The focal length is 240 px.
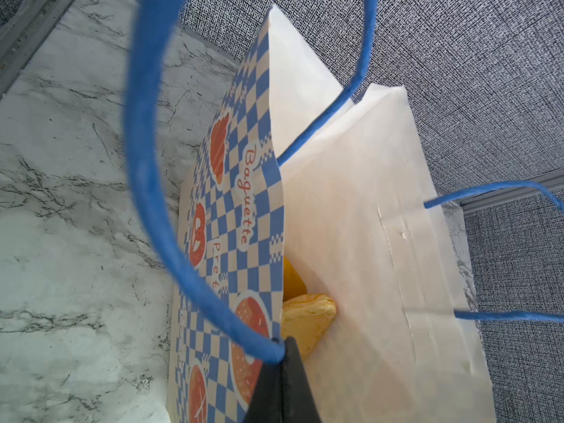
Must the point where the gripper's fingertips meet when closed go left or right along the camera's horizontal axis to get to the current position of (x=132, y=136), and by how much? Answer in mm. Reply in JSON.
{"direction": "left", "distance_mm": 26}

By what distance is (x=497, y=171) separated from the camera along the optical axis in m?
0.69

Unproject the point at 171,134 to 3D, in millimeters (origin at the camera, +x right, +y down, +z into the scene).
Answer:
(-172, -112, 363)

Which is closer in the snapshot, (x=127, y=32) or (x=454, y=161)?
(x=127, y=32)

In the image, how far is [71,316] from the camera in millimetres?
251

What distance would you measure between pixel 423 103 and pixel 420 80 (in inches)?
2.32

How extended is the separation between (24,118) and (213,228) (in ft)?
1.04

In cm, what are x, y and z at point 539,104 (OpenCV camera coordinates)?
(53.8, -21.0, 51.1)

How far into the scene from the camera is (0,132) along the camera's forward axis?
25.9 cm

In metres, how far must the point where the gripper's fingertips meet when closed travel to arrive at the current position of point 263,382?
0.03

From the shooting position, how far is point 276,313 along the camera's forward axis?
0.256ft

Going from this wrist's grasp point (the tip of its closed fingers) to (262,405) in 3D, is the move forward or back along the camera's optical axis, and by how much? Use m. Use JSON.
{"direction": "back", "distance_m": 0.032}

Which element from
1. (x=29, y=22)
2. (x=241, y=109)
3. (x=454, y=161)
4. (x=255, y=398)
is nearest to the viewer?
(x=255, y=398)

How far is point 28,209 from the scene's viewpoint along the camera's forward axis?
0.25 m

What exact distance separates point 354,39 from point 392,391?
1.700 feet

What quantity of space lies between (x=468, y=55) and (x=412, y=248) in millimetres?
487

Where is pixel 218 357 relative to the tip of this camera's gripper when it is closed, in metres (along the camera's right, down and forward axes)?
(-0.029, 0.017, 0.024)

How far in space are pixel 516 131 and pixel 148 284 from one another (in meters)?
0.82

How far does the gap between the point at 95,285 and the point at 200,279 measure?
0.29 m

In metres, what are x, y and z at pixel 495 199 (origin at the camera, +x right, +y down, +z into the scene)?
(0.675, -0.036, 0.767)

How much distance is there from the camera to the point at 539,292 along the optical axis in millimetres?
640

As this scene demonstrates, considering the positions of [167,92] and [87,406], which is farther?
[167,92]

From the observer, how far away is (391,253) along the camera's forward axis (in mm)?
183

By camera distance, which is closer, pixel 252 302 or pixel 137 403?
pixel 252 302

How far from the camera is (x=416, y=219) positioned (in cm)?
17.0

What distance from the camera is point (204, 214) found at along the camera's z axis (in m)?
0.15

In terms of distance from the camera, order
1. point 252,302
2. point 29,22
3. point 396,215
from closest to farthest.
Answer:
1. point 252,302
2. point 396,215
3. point 29,22
